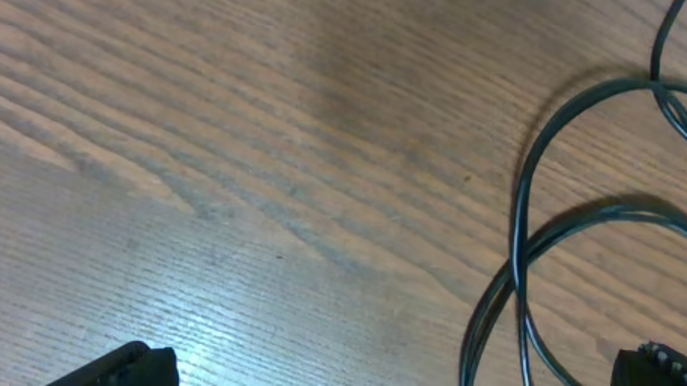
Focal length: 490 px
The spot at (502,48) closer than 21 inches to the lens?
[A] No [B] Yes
[B]
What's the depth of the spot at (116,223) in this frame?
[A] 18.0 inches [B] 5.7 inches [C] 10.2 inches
[C]
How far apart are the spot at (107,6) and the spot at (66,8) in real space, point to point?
0.7 inches
